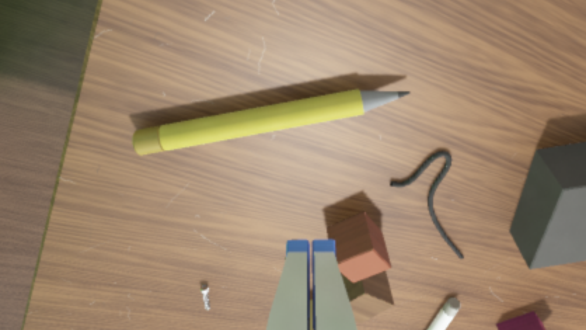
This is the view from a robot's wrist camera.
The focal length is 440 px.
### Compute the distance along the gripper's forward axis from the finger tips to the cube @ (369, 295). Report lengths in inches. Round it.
4

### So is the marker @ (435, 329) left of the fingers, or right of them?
right

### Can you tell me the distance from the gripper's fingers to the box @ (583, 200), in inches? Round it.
8

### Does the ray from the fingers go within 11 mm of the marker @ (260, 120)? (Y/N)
N

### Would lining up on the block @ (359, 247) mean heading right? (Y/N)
Y

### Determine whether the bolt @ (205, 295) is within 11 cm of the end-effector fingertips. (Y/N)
N

